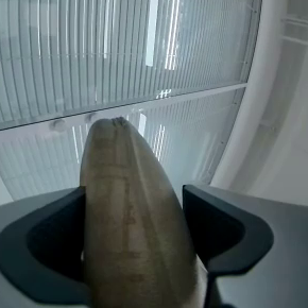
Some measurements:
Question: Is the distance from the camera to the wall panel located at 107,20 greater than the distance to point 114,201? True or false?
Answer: true

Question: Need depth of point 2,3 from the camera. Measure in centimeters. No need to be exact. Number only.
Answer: 14

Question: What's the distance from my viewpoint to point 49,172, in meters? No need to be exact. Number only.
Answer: 0.45

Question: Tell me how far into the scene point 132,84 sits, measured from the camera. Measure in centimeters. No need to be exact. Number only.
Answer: 47

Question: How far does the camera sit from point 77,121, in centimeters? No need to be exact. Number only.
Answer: 40

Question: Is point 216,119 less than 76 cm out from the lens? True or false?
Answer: false

